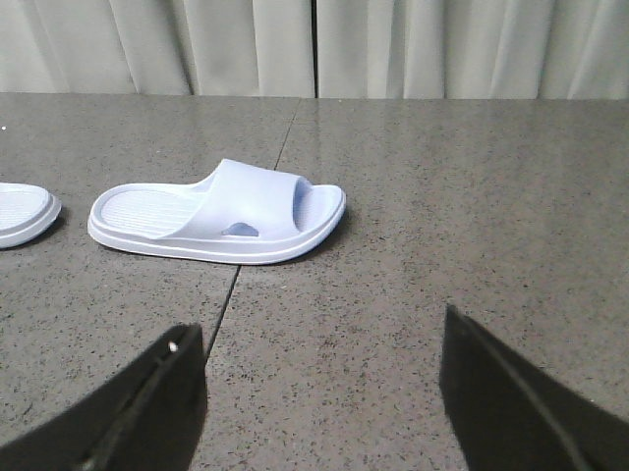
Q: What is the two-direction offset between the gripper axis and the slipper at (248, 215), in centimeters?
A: left: 6.0, then down: 6.8
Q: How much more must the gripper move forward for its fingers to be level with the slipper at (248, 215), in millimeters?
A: 293
